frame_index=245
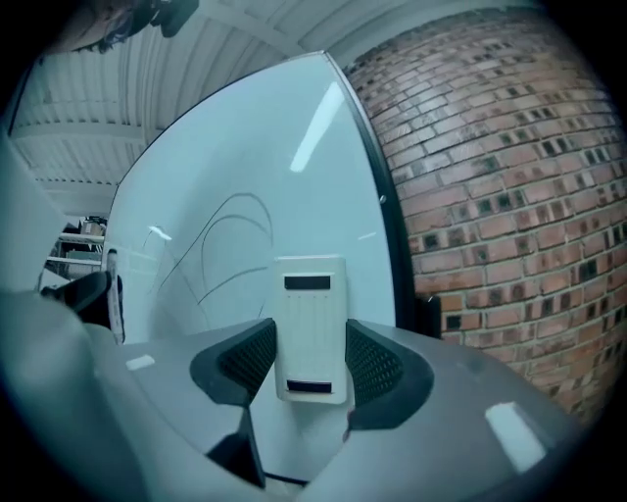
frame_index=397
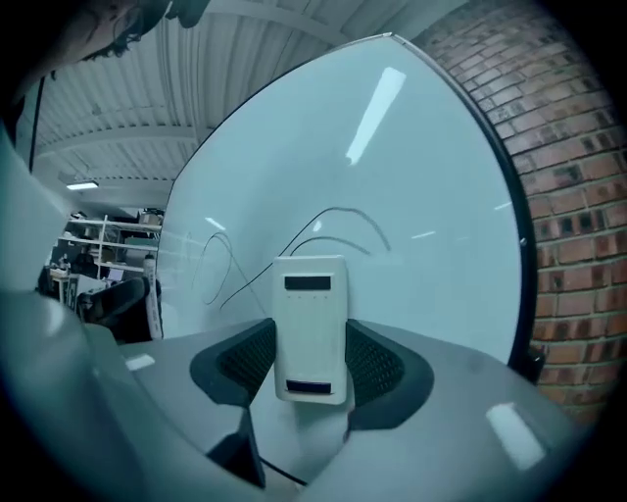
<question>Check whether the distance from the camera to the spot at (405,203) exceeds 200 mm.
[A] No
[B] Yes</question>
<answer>A</answer>
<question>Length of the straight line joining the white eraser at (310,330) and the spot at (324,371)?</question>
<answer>32 mm</answer>
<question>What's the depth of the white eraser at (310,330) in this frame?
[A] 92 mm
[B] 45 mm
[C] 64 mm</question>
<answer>A</answer>
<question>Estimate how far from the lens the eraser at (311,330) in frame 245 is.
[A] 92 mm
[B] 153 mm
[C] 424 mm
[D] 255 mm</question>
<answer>A</answer>
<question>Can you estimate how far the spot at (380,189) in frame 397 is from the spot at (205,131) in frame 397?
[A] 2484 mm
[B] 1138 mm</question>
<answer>A</answer>
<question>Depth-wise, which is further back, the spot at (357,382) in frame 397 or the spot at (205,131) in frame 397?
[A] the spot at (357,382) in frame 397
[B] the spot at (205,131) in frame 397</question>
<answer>B</answer>
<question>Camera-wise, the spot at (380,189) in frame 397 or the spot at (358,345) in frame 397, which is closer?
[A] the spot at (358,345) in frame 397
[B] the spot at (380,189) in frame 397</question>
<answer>A</answer>
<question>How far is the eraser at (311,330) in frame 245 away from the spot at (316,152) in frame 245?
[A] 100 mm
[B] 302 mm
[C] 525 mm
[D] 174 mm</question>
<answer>D</answer>
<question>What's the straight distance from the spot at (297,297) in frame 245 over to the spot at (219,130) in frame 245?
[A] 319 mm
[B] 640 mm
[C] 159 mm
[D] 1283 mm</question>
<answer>A</answer>
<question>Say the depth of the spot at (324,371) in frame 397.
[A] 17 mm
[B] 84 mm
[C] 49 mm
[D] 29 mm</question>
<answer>B</answer>
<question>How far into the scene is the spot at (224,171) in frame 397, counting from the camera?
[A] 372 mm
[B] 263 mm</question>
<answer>B</answer>
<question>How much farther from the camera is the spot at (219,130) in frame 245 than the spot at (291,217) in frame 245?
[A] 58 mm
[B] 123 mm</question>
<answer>A</answer>
